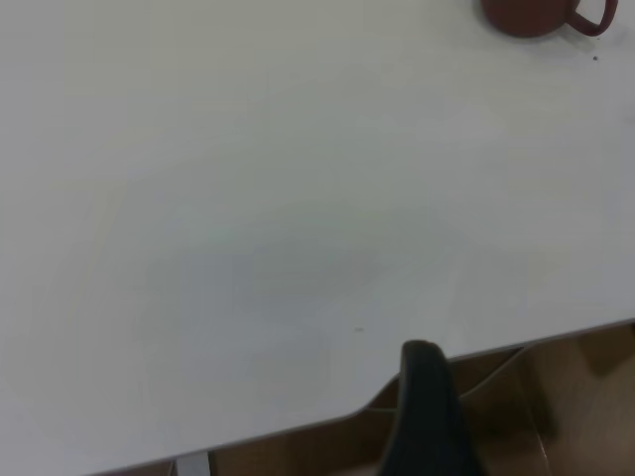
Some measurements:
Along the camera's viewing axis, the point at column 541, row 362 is 145.1 centimeters out.
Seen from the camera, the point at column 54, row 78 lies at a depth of 58.0 centimeters.
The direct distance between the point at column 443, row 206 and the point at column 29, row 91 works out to 39.7 centimeters.
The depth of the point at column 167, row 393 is 45.9 centimeters.
